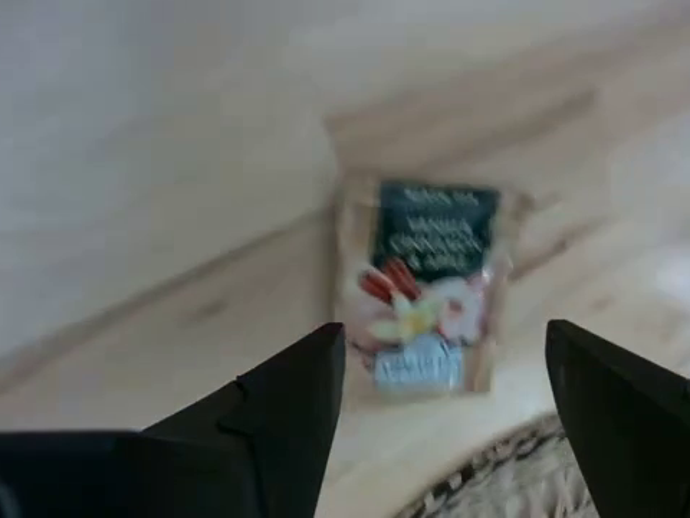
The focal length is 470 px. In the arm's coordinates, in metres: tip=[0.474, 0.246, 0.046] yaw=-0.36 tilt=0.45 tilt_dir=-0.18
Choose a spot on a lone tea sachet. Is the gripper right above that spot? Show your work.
Lone tea sachet: pixel (419, 284)
Spot straight below the gripper: (389, 297)
Error right in the picture ≈ 0.010 m
Error up in the picture ≈ 0.003 m
Picture right, in the arm's axes = (cos(yaw), sin(yaw)) = (cos(-0.36), sin(-0.36)) = (0.936, -0.352)
Picture up, in the arm's axes = (-sin(yaw), cos(yaw)) = (0.352, 0.936)
Move = error right * picture right + error up * picture up = 0.010 * (0.936, -0.352) + 0.003 * (0.352, 0.936) = (0.010, -0.001) m
New position = tip + move = (0.474, 0.246) + (0.010, -0.001) = (0.484, 0.245) m
Length of the move = sqrt(0.010^2 + (-0.001)^2) = 0.010 m
Lined up (within 0.02 m)? 0.010 < 0.02, so yes
